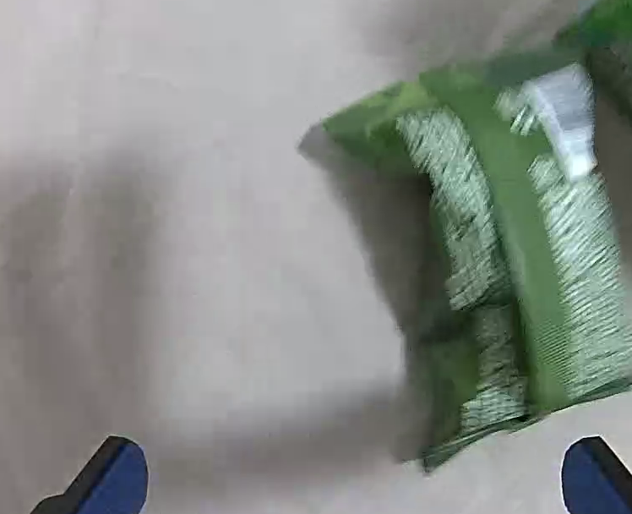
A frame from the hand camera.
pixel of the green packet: [509, 257]
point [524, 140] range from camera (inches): 4.7
